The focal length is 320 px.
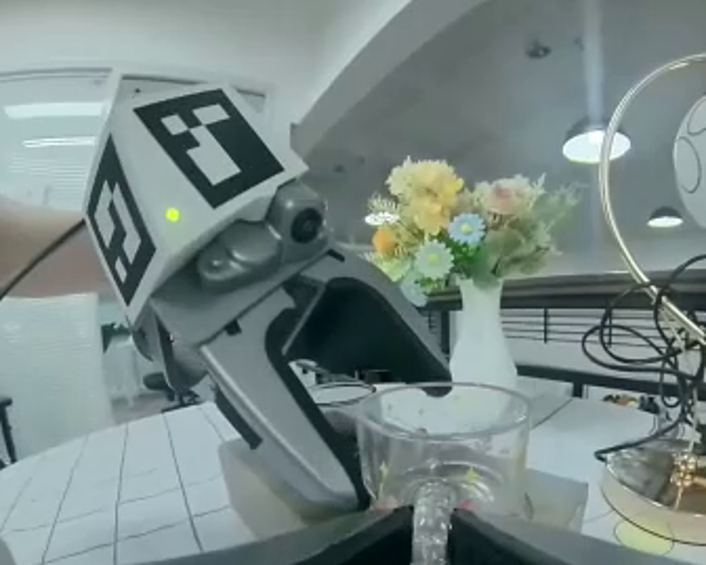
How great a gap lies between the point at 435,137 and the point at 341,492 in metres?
3.875

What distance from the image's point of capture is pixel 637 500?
0.135m

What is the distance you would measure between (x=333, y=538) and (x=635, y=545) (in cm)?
22.1

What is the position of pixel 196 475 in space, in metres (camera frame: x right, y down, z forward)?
(-0.181, 0.197, 0.301)

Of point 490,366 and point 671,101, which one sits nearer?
point 490,366

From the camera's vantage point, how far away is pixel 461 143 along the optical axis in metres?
3.481

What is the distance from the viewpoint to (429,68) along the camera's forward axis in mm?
2532

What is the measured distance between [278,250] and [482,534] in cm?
13.8

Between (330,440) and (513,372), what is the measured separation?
0.310 meters

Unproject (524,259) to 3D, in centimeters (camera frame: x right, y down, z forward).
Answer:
(19.3, -3.4, 33.4)

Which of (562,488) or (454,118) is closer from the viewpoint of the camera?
(562,488)

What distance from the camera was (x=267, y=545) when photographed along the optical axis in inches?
2.58

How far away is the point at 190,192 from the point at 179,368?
0.251ft

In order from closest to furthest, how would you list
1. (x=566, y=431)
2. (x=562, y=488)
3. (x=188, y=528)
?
(x=562, y=488) < (x=188, y=528) < (x=566, y=431)

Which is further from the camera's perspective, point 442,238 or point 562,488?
point 442,238

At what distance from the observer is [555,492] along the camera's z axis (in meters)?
0.115

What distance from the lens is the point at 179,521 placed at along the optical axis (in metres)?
0.216

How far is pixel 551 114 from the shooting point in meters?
2.672

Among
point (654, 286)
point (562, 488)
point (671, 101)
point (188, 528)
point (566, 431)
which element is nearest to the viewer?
point (562, 488)

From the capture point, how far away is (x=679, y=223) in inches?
109.32

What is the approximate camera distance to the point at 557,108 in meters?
2.567

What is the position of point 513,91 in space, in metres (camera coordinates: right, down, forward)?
(1.333, -1.815, 2.548)

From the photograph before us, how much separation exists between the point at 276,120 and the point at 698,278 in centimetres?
215.1
